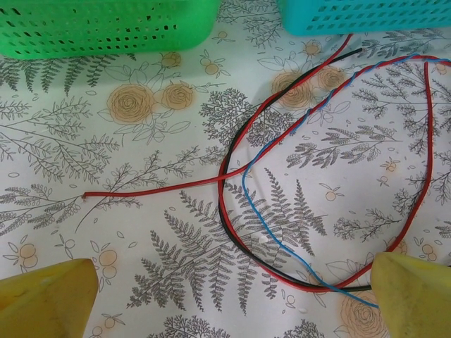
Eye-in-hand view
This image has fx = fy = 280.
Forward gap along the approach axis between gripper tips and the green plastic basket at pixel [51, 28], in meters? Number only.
0.155
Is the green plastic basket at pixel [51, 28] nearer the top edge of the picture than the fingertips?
yes
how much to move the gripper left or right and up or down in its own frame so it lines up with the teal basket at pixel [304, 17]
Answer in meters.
right by 0.065, up by 0.088
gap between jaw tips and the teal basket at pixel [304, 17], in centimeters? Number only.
23.1
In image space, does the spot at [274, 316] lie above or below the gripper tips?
below
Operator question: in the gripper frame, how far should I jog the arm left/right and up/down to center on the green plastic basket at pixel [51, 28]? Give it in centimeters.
left by 13.2, up by 7.8
